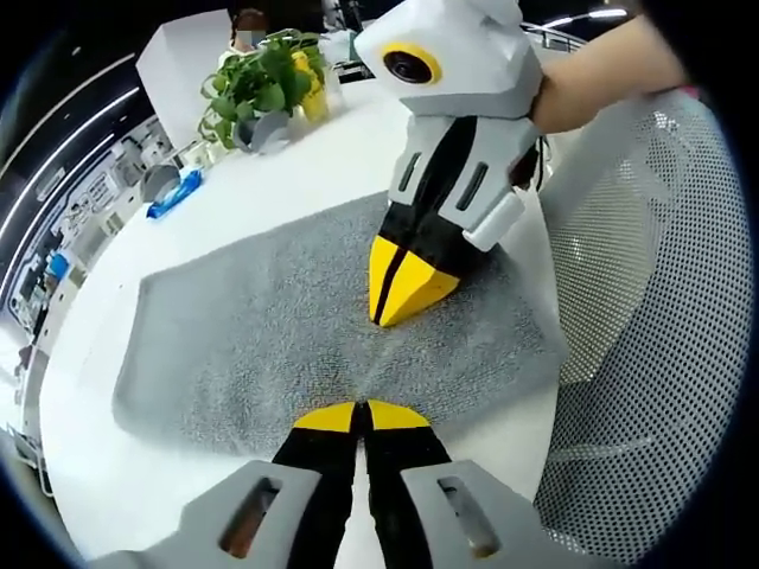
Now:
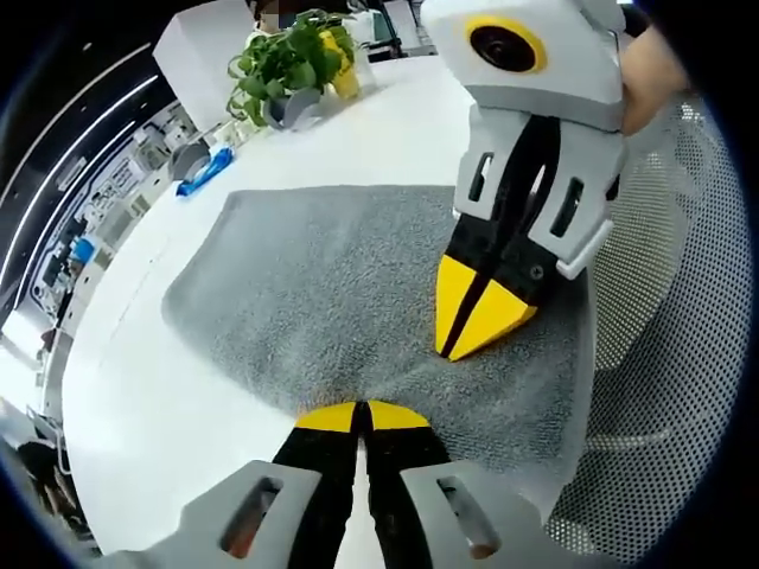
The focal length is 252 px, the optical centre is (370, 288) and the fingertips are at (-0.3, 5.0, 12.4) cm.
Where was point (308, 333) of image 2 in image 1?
[273, 369]
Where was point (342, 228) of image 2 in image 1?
[306, 252]
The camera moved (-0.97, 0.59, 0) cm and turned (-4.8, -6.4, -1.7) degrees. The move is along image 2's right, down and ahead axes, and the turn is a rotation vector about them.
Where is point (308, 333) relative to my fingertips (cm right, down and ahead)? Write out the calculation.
In image 1: (273, 369)
Lens distortion: small
Without the rotation = (273, 369) rotated by (4.8, 6.4, 1.7) degrees = (304, 342)
Disparity in y = 342 - 333 = 9 px, too small to triangulate
Estimated depth ≈ 14.8 cm
Right of the camera = (x - centre x) · depth / focal length = (308 - 370) · 14.8 / 252 = -3.6 cm
Down from the camera = (y - centre y) · depth / focal length = (333 - 288) · 14.8 / 252 = 2.6 cm
Offset = (right, down, depth) - fingertips = (-3.6, 2.6, 14.8) - (-0.3, 5.0, 12.4) = (-3.3, -2.4, 2.4) cm
Between the fingers? no
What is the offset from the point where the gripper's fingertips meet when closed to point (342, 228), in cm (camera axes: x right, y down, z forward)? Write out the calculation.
In image 1: (306, 252)
Lens distortion: small
Without the rotation = (306, 252) rotated by (4.8, 6.4, 1.7) degrees = (336, 230)
Disparity in x = 336 - 342 = -6 px, too small to triangulate
Estimated depth ≈ 19.3 cm
Right of the camera = (x - centre x) · depth / focal length = (342 - 370) · 19.3 / 252 = -2.1 cm
Down from the camera = (y - centre y) · depth / focal length = (228 - 288) · 19.3 / 252 = -4.6 cm
Offset = (right, down, depth) - fingertips = (-2.1, -4.6, 19.3) - (-0.3, 5.0, 12.4) = (-1.8, -9.6, 6.9) cm
Between the fingers? no
